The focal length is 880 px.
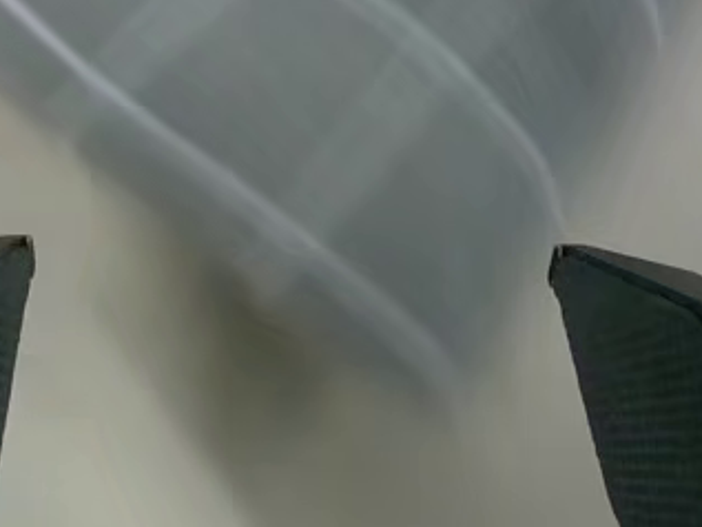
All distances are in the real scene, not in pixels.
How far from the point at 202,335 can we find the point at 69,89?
0.048 metres

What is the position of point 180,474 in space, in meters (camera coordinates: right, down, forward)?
(-0.025, 0.031, 0.129)

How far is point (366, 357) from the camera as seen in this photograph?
0.141m

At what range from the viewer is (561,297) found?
0.358 feet

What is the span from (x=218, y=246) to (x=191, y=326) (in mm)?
14

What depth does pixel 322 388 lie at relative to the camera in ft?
0.456

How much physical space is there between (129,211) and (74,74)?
0.027 meters

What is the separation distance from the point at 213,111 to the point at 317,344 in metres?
0.043

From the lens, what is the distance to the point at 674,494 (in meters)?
0.081

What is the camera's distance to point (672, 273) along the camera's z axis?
0.294 feet

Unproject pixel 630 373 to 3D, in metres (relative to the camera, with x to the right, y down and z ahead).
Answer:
(0.027, 0.011, 0.090)

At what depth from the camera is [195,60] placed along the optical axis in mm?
149

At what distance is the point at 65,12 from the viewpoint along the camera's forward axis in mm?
146

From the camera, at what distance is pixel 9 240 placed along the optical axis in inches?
3.72

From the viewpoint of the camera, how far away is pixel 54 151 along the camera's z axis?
5.50 inches

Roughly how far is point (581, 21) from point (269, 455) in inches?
3.94

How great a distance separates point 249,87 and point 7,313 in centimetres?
7.3

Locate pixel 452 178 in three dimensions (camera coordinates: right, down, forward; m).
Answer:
(0.017, -0.015, 0.152)
